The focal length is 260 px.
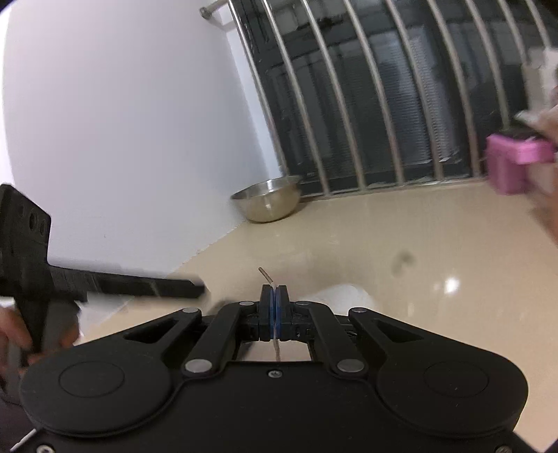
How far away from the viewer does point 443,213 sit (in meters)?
0.482

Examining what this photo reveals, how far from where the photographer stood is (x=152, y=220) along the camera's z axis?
24.06 inches

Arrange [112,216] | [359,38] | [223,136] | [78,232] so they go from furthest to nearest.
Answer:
[223,136], [359,38], [112,216], [78,232]

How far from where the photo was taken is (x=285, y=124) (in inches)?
34.88

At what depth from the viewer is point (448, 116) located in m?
0.605

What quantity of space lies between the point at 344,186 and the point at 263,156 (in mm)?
359

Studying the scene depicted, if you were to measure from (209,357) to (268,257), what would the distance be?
48.9cm

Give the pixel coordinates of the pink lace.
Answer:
(267, 275)

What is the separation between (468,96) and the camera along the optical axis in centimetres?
51.4

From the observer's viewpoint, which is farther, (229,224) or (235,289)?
(229,224)

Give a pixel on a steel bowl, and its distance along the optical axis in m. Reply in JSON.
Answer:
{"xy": [267, 204], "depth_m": 0.766}

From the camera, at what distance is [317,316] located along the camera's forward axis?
86 mm

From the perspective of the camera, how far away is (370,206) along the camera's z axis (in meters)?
0.666

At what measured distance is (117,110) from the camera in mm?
516

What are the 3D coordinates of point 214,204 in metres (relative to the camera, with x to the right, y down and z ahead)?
(-0.186, -0.075, 0.792)

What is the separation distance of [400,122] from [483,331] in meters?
0.679

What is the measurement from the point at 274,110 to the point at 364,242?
632mm

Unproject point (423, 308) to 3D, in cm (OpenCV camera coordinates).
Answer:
(17.8, 9.6, 26.4)

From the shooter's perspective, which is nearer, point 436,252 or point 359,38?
point 436,252
